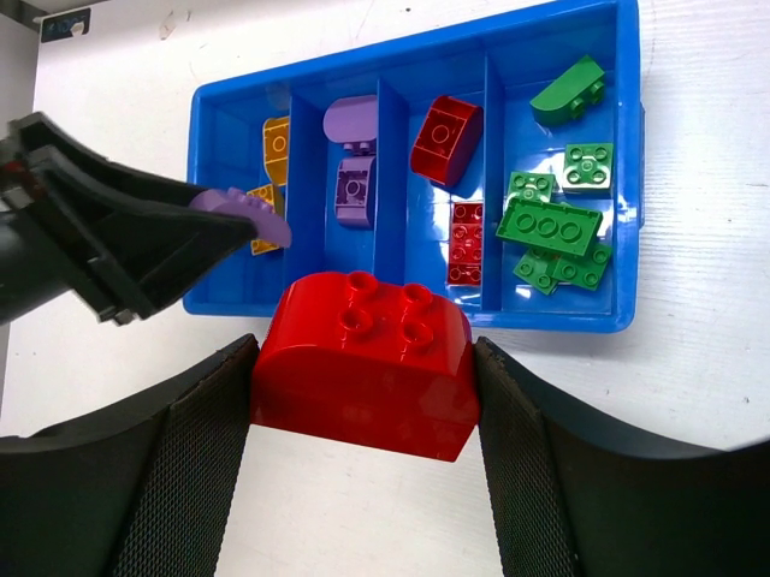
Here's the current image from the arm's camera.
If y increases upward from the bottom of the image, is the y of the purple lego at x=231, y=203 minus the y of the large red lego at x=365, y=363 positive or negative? positive
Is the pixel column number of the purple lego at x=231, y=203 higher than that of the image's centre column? no
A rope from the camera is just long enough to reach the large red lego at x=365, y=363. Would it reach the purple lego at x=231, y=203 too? no
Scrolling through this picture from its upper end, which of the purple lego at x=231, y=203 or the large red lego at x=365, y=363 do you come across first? the purple lego
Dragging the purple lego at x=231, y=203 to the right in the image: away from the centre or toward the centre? toward the centre
